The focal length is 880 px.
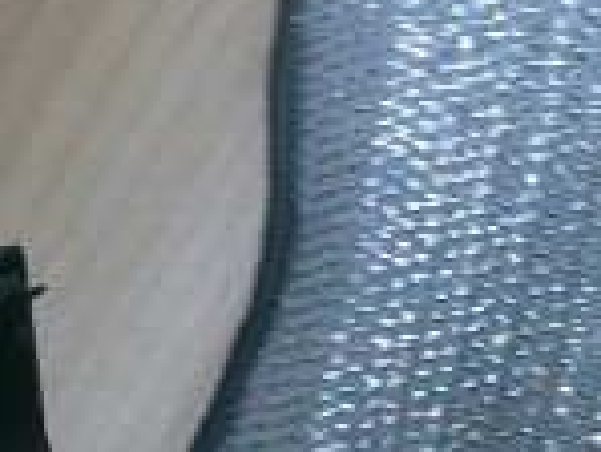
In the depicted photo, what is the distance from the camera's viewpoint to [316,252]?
0.489 feet

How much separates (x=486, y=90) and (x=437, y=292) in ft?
0.113

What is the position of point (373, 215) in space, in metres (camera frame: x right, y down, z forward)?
(0.012, -0.002, 0.147)

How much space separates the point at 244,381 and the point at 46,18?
0.084 metres

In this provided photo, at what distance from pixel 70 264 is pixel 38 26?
1.90 inches

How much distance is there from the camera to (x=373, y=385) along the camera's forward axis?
14.5 centimetres

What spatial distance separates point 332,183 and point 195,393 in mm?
54

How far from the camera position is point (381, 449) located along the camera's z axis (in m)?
0.145

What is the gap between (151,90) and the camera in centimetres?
17.5

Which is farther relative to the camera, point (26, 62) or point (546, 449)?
point (26, 62)

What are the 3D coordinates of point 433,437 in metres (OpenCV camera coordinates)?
(0.022, 0.035, 0.144)

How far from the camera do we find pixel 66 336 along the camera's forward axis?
177 mm

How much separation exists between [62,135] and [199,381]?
0.056 meters

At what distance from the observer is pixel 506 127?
14.4 centimetres

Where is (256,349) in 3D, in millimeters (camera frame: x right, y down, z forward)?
(-7, 21, 152)

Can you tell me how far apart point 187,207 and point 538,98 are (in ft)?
0.232

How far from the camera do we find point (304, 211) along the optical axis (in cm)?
15.0

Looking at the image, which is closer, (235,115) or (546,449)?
(546,449)

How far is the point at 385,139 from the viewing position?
0.146 m

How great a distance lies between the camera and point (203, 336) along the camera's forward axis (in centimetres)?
17.3
